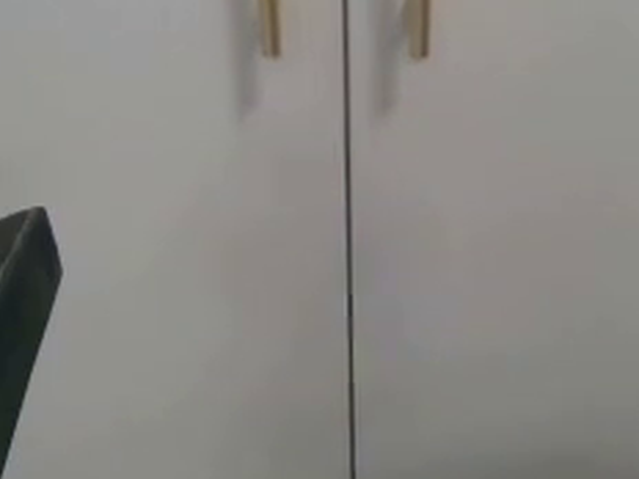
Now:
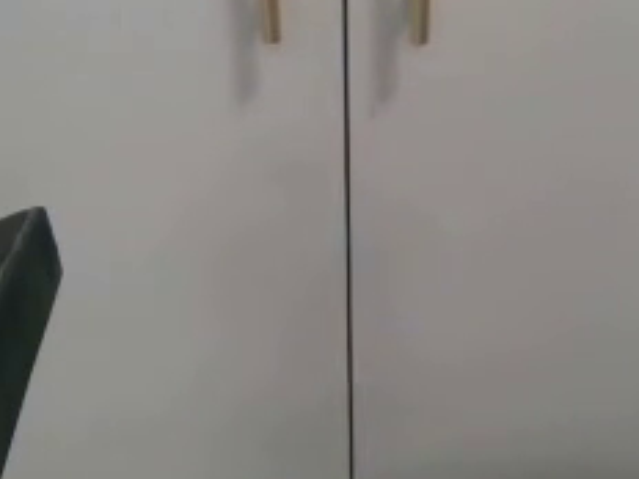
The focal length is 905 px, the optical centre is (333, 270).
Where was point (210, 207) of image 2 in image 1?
[211, 216]
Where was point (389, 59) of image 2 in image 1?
[389, 70]
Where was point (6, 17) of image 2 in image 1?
[6, 29]
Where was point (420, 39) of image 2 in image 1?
[420, 53]
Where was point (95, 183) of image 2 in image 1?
[95, 192]
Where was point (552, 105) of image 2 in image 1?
[552, 116]
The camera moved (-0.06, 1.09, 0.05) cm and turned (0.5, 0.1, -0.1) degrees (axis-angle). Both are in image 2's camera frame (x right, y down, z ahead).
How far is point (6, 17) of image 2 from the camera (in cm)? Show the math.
In image 1: (6, 29)
Lens distortion: small
With the camera's turn undone = (6, 29) rotated by (-0.5, -0.1, 0.1) degrees = (5, 37)
Shift in y = 37 - 17 = 20 px
Pixels from centre = 37 - 270 = -233 px
Depth = (focal length · move down - pixels from centre · move ahead) / shift = (905 · 1.09 - (-233) · 0.05) / 20 = (986.45 - (-11.65)) / 20 = 998.1 / 20 = 49.9 cm
